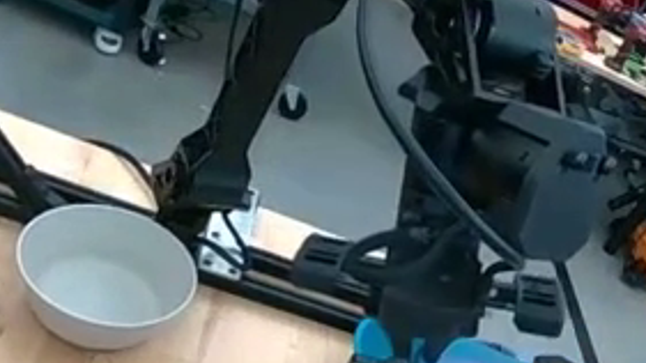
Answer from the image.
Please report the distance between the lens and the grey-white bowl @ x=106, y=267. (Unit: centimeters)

Roughly 78.9 centimeters from the viewpoint.

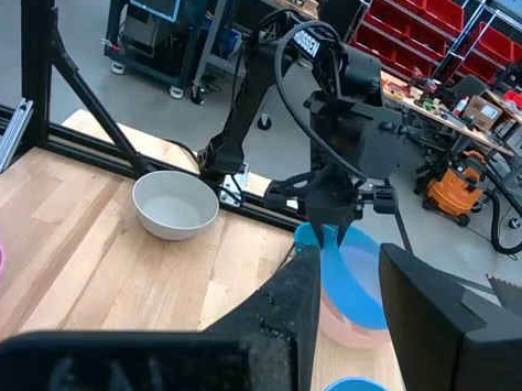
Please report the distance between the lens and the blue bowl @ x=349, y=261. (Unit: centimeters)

Roughly 61.3 centimeters from the viewpoint.

